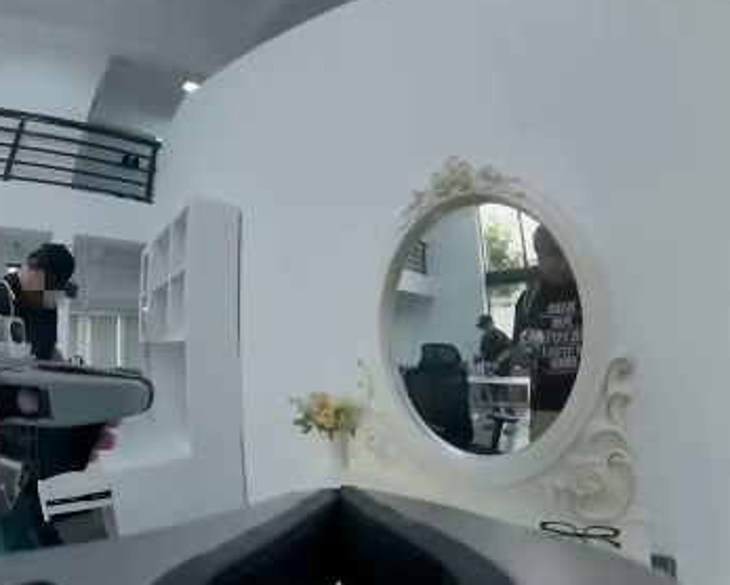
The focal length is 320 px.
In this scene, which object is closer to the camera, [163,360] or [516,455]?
[516,455]

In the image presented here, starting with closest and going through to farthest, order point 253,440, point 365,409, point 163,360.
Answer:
1. point 365,409
2. point 253,440
3. point 163,360

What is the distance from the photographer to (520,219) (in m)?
0.626

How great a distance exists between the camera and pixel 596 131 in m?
0.532

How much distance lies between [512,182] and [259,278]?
3.291 ft

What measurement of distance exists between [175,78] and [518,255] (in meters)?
5.362

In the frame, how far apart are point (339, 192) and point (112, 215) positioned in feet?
9.528

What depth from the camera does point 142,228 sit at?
280.5 centimetres

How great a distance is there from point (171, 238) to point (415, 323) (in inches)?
53.34

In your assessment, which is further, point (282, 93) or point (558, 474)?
point (282, 93)

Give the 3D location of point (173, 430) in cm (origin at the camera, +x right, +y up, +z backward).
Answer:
(-101.8, -71.6, -140.3)

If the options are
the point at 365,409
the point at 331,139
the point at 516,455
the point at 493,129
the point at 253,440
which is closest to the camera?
the point at 516,455

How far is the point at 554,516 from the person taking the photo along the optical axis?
1.523ft

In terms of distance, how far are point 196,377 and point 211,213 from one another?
75.8 centimetres

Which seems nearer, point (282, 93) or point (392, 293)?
point (392, 293)

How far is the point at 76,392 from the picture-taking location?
150 millimetres

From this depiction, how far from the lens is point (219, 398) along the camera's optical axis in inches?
49.64

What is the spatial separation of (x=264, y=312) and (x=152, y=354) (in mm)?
999

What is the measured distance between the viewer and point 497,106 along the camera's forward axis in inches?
26.38

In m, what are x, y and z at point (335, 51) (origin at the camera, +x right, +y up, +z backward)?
(-0.101, 0.969, -1.133)

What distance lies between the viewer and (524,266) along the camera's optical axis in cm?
62.0

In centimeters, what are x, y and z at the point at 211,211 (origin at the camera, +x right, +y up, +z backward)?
(-71.1, 39.5, -138.4)

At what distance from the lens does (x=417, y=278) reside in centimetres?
78.5
